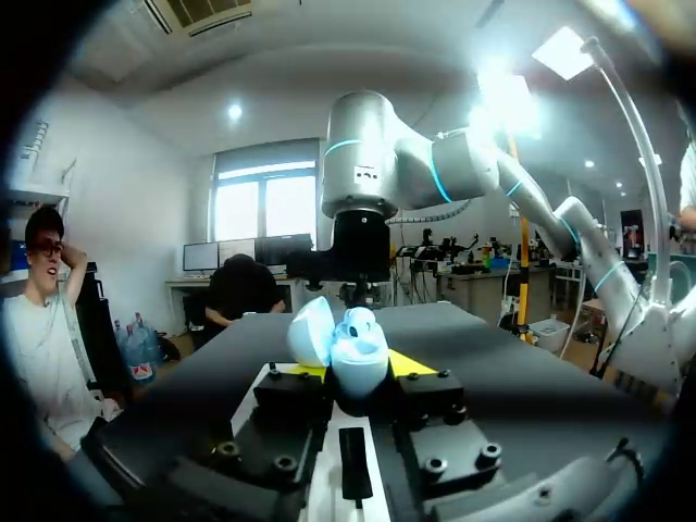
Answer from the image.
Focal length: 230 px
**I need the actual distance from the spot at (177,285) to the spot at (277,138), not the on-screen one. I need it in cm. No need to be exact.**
217

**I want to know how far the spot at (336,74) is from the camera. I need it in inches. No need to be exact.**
62

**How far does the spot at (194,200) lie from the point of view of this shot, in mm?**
2521

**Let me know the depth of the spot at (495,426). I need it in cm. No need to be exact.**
16

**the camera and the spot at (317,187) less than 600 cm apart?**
yes

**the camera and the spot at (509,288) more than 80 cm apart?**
yes

